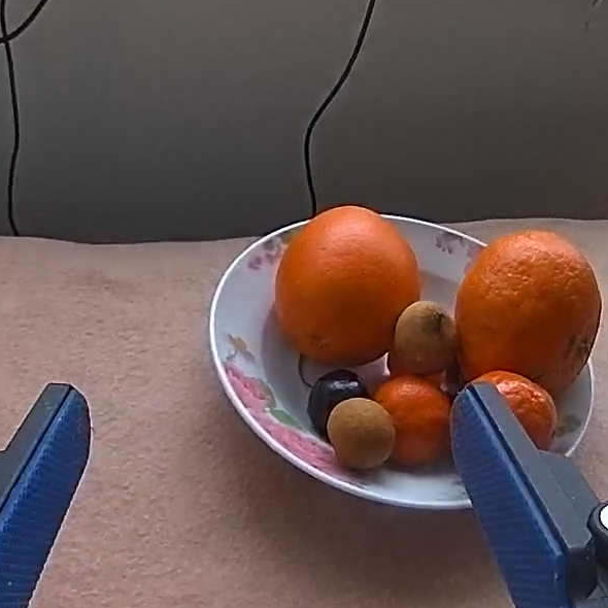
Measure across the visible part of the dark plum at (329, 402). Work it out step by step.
Real size ≈ 2.7 cm
Edges: (310, 422), (357, 374)
Size in the image = √((357 - 310)² + (422 - 374)²) = 67 px
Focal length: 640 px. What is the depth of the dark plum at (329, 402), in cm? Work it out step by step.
Distance from the camera = focal length · real size / size in the image = 640 · 2.7 / 67 = 25.8 cm
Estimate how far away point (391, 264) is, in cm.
26.5
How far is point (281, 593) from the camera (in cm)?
20.2
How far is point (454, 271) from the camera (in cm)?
33.2
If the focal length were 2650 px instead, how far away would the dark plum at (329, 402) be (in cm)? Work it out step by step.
Distance from the camera = focal length · real size / size in the image = 2650 · 2.7 / 67 = 106.8 cm
